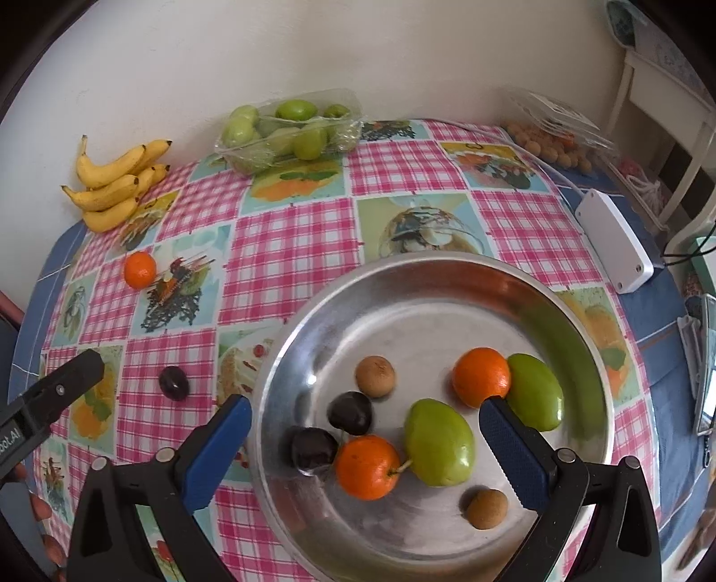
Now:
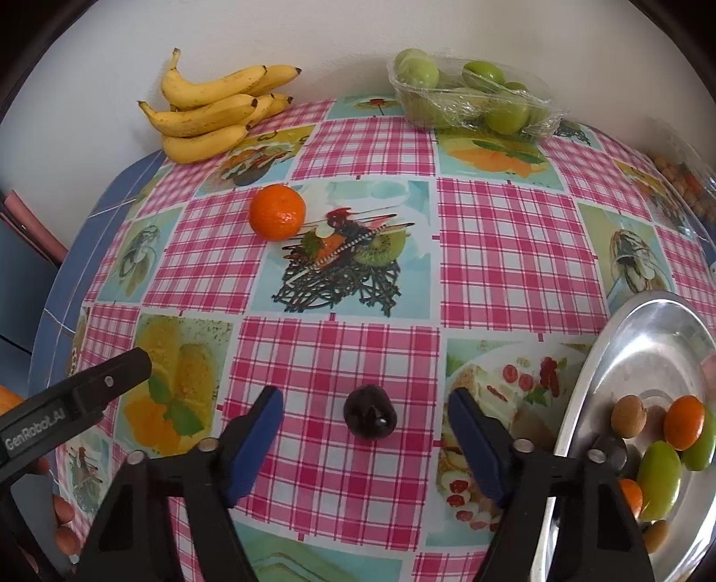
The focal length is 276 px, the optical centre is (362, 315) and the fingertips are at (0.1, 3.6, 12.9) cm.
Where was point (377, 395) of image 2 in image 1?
[171, 370]
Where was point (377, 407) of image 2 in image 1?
[170, 377]
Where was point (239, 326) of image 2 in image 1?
[125, 346]
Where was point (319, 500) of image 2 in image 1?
[160, 445]
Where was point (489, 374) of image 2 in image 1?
[244, 353]
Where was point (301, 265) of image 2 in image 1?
[155, 302]
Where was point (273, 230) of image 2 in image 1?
[136, 283]
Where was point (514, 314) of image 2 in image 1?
[267, 308]
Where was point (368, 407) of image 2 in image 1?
[166, 377]
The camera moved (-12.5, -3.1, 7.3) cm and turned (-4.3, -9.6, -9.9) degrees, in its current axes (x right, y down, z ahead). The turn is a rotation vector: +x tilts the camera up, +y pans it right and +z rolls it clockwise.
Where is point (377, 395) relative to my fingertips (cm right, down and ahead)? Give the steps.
Match in image 1: (171, 370)
Lens distortion: too large to triangulate
Depth by eye ≈ 12.0 cm
Right of the camera = (x − centre x) × depth / focal length = (377 − 362) × 12.0 / 276 = 0.7 cm
Down from the camera = (y − centre y) × depth / focal length = (395 − 315) × 12.0 / 276 = 3.5 cm
Offset = (right, down, depth) − fingertips = (0.7, 3.5, 12.0) − (0.1, 3.6, 12.9) = (0.6, -0.1, -0.9) cm
Between the fingers? yes
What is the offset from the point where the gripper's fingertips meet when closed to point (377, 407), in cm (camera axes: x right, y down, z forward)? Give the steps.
Match in image 1: (170, 377)
Lens distortion: too large to triangulate
Depth by eye ≈ 11.6 cm
Right of the camera ≈ 0.7 cm
Down from the camera ≈ 4.0 cm
Offset = (right, down, depth) − fingertips = (0.7, 4.0, 11.6) − (0.1, 3.6, 12.9) = (0.6, 0.4, -1.3) cm
Between the fingers? yes
